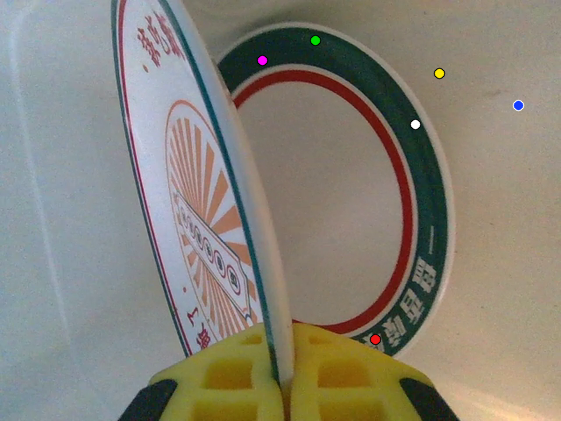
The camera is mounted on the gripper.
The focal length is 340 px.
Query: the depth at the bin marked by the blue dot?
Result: Maybe 14.3 cm.
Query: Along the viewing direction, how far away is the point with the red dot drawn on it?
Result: It's roughly 16.7 cm from the lens.
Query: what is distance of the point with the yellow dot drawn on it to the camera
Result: Estimated at 16.1 cm.
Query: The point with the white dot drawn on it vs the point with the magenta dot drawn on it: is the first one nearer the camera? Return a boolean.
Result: true
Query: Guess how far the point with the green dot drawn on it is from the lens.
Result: 14.9 cm from the camera.
